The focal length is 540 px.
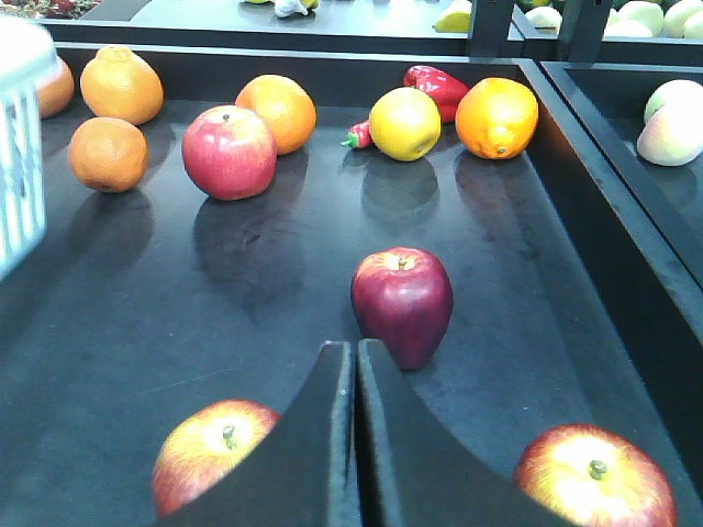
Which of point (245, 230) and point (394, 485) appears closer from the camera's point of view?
point (394, 485)

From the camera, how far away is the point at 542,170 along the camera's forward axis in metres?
0.596

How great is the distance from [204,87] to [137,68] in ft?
0.396

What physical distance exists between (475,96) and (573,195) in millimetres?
190

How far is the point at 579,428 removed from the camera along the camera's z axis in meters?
0.277

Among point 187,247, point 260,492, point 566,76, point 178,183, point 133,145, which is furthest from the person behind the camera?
point 566,76

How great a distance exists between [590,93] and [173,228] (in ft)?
1.940

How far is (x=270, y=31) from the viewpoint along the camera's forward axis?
2.826ft

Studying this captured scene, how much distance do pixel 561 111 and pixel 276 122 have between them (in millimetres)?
330

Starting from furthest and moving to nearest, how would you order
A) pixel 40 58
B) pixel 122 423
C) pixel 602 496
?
pixel 40 58 > pixel 122 423 > pixel 602 496

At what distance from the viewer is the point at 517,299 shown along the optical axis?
17.85 inches

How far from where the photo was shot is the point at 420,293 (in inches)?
14.00

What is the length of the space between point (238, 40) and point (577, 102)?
0.521 m

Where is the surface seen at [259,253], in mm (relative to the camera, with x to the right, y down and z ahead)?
(-88, 7, 520)

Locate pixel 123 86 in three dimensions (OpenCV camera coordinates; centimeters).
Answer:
(-28.5, -20.0, 68.3)

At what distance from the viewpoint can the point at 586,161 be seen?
523 millimetres

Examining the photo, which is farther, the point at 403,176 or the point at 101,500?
the point at 403,176

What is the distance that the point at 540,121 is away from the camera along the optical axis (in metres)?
0.647

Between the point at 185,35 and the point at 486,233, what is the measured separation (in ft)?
2.003

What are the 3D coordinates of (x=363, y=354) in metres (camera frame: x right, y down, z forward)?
(0.002, 0.022, 0.111)

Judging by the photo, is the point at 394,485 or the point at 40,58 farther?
the point at 40,58

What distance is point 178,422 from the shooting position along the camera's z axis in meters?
0.369

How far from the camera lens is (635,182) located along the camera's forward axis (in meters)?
0.474
